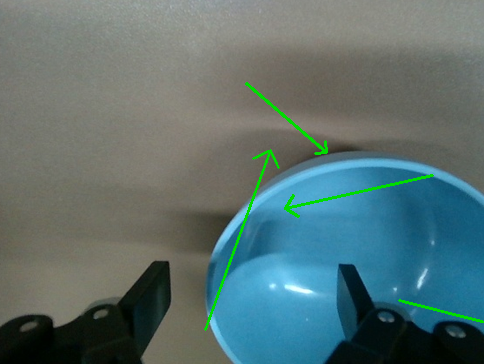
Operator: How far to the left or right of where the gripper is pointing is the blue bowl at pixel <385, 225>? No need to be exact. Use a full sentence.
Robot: I need to move sideways to line up with the blue bowl at pixel <385, 225>, and the move is 7 centimeters right.
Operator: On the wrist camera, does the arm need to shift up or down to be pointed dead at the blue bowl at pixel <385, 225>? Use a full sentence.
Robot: For pointing at the blue bowl at pixel <385, 225>, the required shift in the wrist image is up.
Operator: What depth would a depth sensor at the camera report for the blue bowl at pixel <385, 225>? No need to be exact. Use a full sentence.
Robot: The blue bowl at pixel <385, 225> sits 19 centimeters from the camera.
